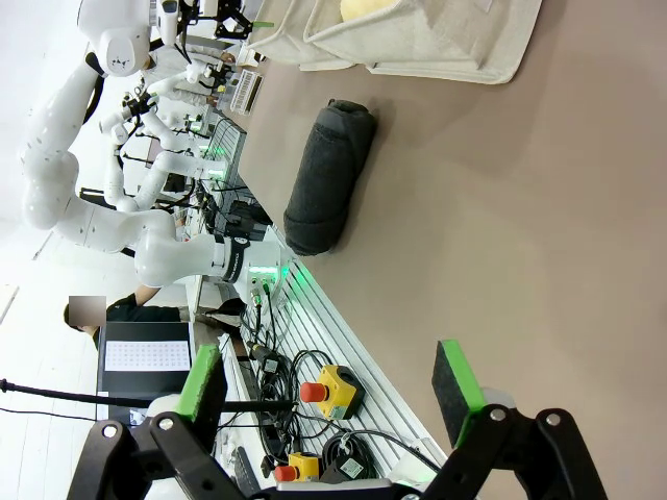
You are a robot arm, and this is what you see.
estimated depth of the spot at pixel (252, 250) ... 102.6 centimetres
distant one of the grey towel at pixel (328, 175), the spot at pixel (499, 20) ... The grey towel at pixel (328, 175)
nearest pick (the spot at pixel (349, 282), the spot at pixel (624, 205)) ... The spot at pixel (624, 205)
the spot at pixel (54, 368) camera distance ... 250.5 centimetres
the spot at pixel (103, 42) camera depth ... 47.5 centimetres
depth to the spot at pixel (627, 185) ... 20.0 centimetres
